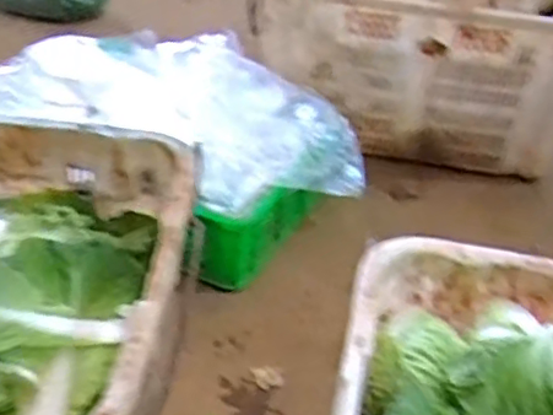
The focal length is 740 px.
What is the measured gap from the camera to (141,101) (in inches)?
52.65

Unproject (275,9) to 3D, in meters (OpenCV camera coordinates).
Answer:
(-0.002, -0.374, 1.406)

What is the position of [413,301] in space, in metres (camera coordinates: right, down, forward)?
(0.146, 0.100, 0.793)

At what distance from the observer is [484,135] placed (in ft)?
4.782

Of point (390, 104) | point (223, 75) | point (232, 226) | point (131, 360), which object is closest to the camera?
point (131, 360)

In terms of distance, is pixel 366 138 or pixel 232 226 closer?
pixel 232 226

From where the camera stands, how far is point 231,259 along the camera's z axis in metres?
1.156

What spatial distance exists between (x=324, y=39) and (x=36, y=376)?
869 mm

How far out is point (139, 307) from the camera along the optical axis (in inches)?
25.47

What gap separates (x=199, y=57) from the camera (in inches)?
55.51

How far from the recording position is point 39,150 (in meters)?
0.918

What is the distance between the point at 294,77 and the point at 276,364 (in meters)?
0.597

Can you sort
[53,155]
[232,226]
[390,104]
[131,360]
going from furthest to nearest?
[390,104] → [232,226] → [53,155] → [131,360]

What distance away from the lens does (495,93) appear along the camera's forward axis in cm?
139.9

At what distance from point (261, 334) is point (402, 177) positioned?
467 mm

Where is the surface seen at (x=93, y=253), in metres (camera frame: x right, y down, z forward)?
(-0.196, 0.049, 0.795)

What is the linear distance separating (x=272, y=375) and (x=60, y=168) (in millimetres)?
418

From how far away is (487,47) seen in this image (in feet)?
4.433

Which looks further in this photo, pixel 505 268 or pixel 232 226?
pixel 232 226

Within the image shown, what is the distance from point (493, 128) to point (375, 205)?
0.279 m

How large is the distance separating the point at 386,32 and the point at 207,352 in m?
0.678

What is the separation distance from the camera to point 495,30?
52.25 inches

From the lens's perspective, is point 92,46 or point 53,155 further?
point 92,46
